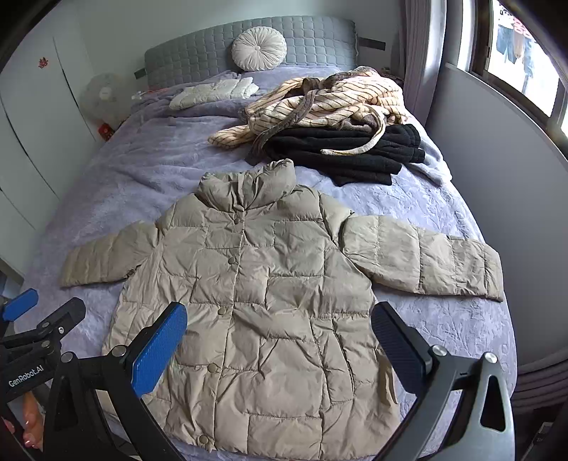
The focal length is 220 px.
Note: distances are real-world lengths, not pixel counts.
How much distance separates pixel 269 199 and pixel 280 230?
7.8 cm

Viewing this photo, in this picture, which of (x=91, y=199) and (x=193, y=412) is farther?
(x=91, y=199)

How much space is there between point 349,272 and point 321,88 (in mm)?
568

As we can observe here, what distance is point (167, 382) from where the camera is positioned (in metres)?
0.273

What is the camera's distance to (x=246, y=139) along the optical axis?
68.4 cm

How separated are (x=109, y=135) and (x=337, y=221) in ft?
8.255

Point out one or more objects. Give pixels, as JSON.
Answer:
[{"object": "window", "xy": [515, 53]}]

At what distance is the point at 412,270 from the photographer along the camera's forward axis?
14.24 inches

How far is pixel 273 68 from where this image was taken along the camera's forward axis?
114.6 centimetres

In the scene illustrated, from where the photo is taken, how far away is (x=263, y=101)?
72.3 cm

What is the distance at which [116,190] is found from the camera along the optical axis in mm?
683

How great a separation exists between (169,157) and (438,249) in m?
0.919

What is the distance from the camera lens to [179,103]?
0.939 meters

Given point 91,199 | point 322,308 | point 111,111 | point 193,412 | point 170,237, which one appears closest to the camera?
point 193,412

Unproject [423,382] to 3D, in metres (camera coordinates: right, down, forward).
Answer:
(0.053, 0.052, 0.055)

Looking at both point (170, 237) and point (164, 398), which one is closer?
point (164, 398)

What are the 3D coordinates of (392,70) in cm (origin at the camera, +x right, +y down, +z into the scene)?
(93.9, -140.9, 120.8)

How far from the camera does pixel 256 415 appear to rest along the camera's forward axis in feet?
0.751
